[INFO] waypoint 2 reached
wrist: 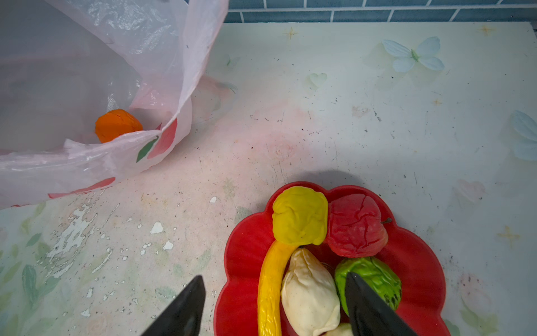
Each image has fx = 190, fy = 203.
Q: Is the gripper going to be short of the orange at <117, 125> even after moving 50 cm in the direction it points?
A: no
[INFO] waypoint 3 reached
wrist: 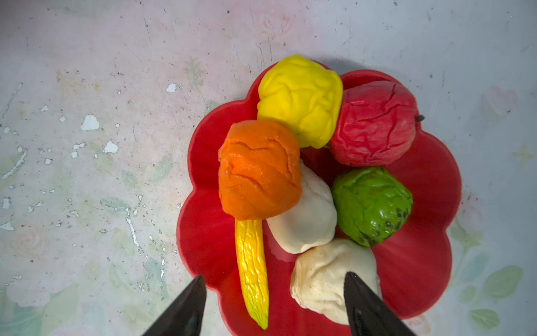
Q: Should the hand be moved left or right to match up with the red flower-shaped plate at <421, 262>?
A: right
